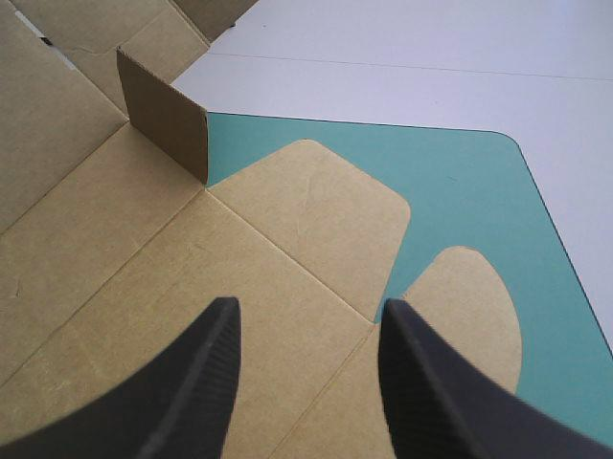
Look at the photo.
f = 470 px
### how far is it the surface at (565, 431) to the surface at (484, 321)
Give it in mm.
around 435 millimeters

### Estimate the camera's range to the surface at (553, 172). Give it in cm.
around 64 centimeters

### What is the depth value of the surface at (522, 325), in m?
around 0.47 meters

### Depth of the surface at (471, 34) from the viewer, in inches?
around 36 inches

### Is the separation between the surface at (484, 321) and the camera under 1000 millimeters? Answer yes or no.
yes

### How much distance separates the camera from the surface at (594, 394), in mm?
around 424 millimeters

